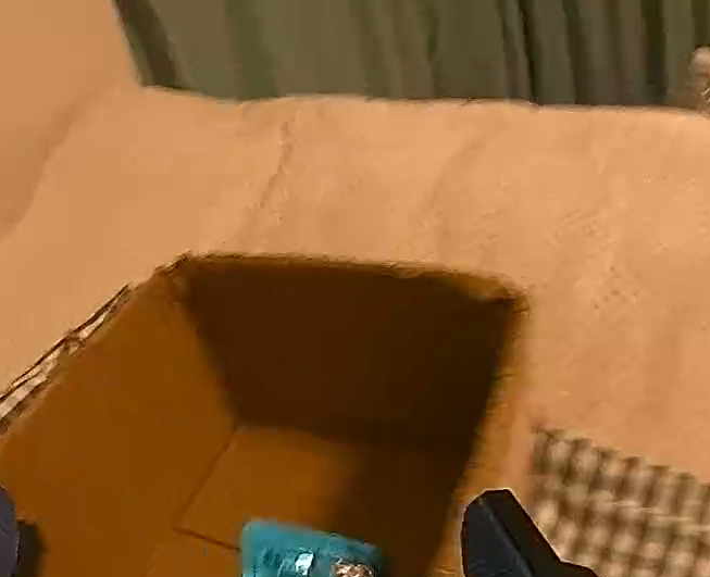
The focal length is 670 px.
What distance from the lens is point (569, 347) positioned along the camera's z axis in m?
0.445

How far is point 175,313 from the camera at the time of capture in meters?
0.402

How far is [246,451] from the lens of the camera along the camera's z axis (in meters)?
0.437

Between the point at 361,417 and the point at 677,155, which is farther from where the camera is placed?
the point at 677,155

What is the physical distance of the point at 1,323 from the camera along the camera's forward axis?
2.135 feet

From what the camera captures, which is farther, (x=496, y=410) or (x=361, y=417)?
(x=361, y=417)

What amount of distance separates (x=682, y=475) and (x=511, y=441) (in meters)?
0.173

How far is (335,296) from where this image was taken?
36.8 centimetres

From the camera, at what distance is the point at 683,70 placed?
2.017 m

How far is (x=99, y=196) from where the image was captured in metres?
0.787

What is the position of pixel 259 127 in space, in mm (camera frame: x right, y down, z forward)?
(-113, -196, 795)

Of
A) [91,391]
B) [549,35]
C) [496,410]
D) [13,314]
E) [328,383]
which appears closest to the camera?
[496,410]

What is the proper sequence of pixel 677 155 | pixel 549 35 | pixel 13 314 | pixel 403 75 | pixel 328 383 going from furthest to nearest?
pixel 549 35, pixel 403 75, pixel 13 314, pixel 677 155, pixel 328 383

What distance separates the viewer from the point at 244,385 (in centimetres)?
42.8

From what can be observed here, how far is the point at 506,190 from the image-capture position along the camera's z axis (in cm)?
56.1

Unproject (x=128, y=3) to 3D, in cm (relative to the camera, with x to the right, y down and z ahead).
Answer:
(-37.0, -49.3, 102.6)

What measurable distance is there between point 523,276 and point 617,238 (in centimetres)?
7.9

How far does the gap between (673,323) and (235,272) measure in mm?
292

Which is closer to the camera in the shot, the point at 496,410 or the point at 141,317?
the point at 496,410

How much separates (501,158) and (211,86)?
776mm

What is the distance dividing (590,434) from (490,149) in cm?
30.7

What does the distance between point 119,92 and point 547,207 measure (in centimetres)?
78.4

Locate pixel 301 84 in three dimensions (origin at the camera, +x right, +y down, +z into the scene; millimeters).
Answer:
(-109, -452, 1435)
